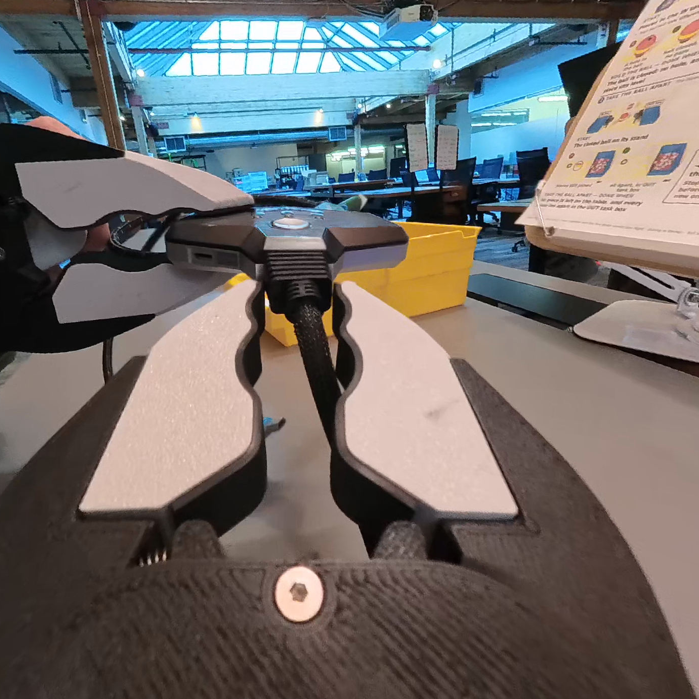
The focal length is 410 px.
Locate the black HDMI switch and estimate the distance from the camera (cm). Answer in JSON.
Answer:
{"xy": [287, 233], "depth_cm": 14.8}

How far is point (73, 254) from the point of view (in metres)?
0.17

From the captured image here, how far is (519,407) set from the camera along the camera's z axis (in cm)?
32.7

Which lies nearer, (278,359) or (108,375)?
(108,375)

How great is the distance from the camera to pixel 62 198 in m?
0.14

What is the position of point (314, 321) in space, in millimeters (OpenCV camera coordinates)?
(-11, -9, 122)

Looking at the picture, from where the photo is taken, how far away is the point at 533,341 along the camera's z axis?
44.7 centimetres

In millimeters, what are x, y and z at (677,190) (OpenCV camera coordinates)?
(258, -131, 349)

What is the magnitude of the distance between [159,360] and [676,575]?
0.764ft

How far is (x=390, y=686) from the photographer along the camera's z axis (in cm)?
4.8

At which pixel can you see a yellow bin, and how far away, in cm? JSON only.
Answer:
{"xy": [418, 261], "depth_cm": 49.2}

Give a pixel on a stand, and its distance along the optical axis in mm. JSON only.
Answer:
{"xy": [679, 115], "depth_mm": 367}

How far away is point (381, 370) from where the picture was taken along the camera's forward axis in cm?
9.3

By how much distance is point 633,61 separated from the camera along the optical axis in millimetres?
425

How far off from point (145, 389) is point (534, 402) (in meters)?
0.31

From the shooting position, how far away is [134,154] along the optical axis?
0.488 ft

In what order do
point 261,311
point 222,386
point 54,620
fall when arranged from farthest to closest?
point 261,311 > point 222,386 > point 54,620

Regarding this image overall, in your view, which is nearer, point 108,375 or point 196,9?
point 108,375

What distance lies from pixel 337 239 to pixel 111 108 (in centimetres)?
561.4

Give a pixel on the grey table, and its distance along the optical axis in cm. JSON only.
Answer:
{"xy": [600, 455], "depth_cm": 27.7}

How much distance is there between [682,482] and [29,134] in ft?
1.17
